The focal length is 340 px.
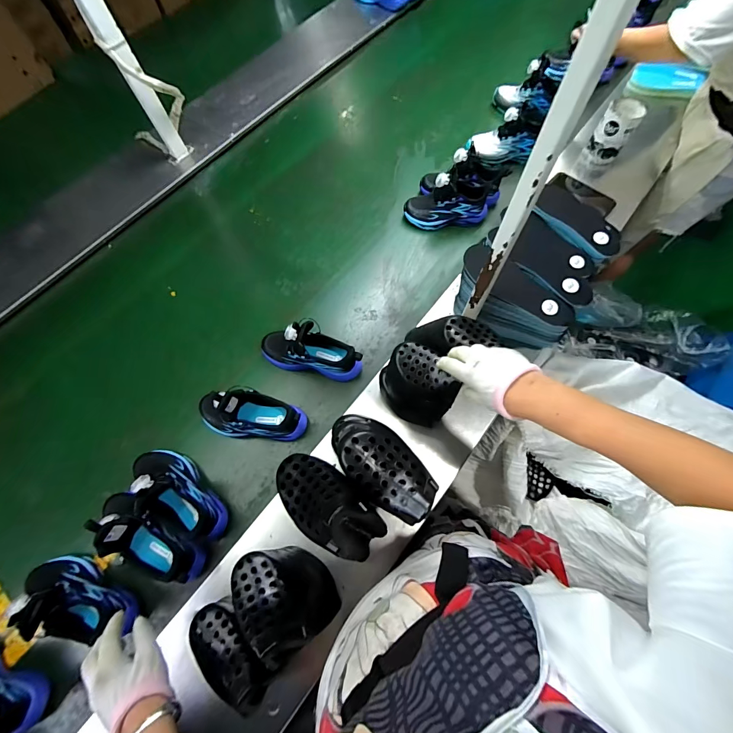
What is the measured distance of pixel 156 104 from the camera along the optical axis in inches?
34.07

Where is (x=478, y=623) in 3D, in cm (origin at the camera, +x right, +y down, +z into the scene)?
(7.4, 17.0, 22.5)

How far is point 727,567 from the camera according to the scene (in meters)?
0.212

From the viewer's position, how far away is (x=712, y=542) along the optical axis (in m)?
0.233

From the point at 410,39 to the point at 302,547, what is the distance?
1.656 m

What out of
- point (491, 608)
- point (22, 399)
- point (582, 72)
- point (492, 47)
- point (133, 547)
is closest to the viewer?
point (491, 608)

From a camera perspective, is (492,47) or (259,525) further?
(492,47)

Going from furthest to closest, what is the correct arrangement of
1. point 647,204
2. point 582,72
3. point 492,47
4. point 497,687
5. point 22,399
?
point 492,47 > point 647,204 > point 22,399 > point 582,72 > point 497,687

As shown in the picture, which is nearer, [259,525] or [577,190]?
[259,525]

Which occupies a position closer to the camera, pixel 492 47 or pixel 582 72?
pixel 582 72

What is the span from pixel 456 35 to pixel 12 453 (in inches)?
72.23

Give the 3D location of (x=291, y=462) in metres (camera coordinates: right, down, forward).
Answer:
(-0.101, 0.130, 0.459)

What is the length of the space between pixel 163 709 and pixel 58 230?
44.61 inches

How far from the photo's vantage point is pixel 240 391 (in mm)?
617

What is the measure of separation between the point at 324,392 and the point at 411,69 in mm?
1200

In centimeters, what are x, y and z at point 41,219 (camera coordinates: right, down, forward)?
(-88.9, -40.2, 92.7)

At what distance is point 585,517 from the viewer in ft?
2.463

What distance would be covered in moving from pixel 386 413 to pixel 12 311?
0.945m

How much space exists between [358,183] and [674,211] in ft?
3.123

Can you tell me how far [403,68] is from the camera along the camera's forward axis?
3.861 ft

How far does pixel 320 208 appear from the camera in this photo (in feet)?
2.991

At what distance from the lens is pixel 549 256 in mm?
709

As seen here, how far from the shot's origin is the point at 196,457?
69.9cm
